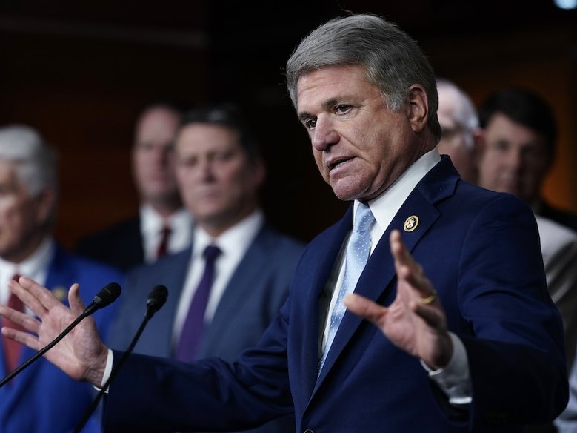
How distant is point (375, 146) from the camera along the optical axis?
4.46 m

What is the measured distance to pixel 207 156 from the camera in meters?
8.18

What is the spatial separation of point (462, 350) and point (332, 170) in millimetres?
1069

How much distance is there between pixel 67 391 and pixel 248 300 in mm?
843

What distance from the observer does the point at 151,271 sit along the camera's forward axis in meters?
7.73

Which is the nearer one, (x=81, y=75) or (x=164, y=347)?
(x=164, y=347)

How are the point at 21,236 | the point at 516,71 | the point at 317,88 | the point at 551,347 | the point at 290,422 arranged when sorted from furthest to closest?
the point at 516,71 > the point at 21,236 > the point at 290,422 > the point at 317,88 > the point at 551,347

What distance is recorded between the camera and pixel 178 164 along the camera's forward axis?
8.34m

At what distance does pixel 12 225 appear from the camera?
327 inches

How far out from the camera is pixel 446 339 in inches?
136

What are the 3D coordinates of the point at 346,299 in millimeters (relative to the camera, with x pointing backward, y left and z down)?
(-3517, -92, 131)

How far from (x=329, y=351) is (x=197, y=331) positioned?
297cm

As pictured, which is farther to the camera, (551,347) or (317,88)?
(317,88)

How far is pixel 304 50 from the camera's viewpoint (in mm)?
4625

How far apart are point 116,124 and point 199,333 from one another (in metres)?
5.77

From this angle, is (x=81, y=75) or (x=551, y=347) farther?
(x=81, y=75)

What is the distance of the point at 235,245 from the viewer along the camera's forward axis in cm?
776

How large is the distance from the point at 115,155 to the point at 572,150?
2.77m

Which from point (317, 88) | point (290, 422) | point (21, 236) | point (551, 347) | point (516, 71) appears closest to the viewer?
point (551, 347)

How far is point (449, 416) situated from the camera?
3.62 meters

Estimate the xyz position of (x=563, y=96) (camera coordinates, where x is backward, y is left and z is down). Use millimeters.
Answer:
(-11796, -1469, -640)

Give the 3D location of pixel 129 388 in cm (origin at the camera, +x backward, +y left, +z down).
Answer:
(-472, 34, 37)

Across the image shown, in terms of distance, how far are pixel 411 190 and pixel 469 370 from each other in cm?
105
